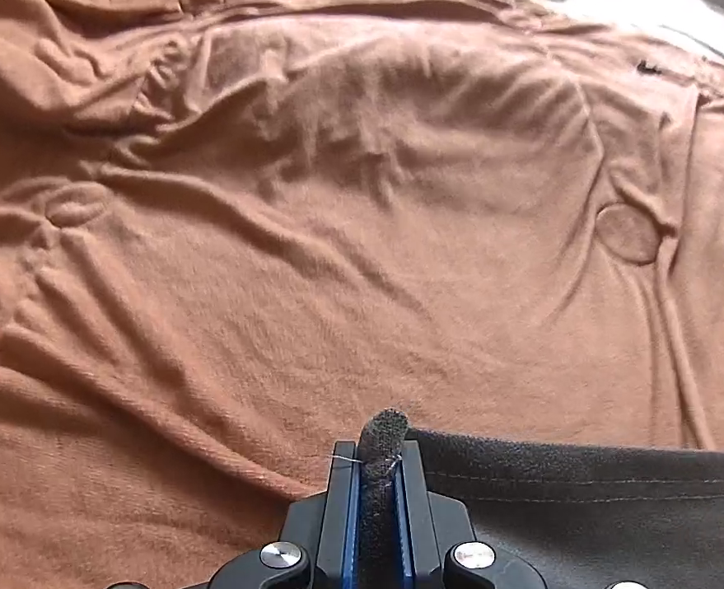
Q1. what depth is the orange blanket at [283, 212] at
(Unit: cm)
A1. The camera is 31.9 cm from the orange blanket at [283, 212].

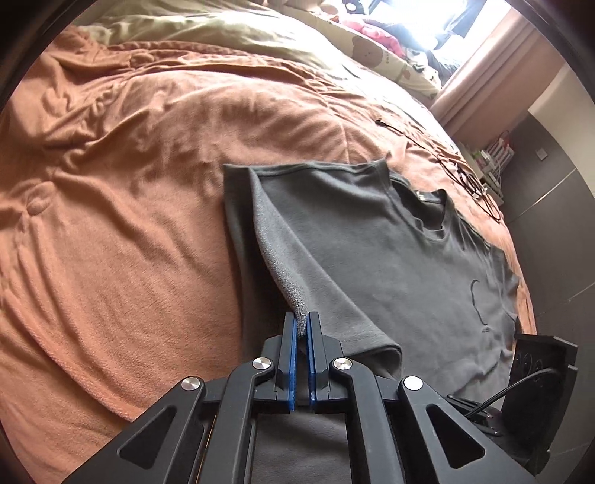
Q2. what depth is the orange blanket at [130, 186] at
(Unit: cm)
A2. The camera is 17.7 cm from the orange blanket at [130, 186].

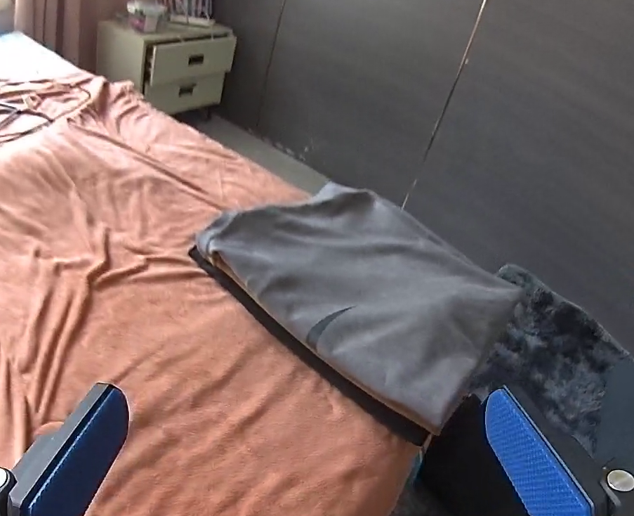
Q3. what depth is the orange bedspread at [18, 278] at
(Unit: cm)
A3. The camera is 41.5 cm from the orange bedspread at [18, 278].

